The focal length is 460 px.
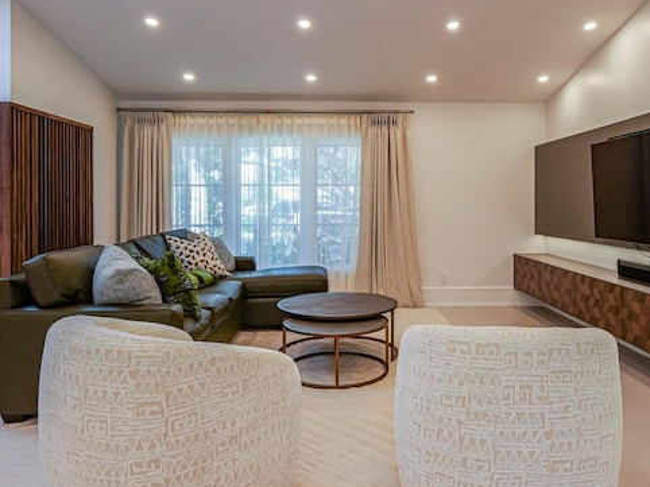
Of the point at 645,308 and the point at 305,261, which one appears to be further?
the point at 305,261

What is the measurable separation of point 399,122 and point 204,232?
265 centimetres

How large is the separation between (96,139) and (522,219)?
4.97m

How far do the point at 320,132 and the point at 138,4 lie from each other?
2348mm

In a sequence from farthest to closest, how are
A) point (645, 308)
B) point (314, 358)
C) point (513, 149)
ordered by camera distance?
point (513, 149) → point (314, 358) → point (645, 308)

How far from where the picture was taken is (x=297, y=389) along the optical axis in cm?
189

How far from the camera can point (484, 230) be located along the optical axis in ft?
18.3

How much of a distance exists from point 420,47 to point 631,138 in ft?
6.69

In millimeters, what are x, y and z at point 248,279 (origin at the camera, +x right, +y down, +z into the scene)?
(-723, 348, 4621)

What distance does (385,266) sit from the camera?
18.0ft

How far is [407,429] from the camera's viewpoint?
1656 mm

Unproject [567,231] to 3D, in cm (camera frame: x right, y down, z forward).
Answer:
(257, -13, 471)

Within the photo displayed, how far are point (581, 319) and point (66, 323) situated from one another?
12.7 ft

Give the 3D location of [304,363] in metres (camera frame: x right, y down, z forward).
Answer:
(-0.15, 0.92, 3.64)

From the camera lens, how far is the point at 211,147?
18.5 feet

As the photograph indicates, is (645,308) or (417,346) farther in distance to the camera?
(645,308)

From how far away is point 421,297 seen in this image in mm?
5468

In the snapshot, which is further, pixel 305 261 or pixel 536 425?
pixel 305 261

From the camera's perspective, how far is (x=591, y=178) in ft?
14.0

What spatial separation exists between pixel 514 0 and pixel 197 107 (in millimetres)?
3721

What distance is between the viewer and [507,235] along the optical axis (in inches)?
220

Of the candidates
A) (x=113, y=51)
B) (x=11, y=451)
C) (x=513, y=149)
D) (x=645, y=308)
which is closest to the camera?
(x=11, y=451)

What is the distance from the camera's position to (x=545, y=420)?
1440mm
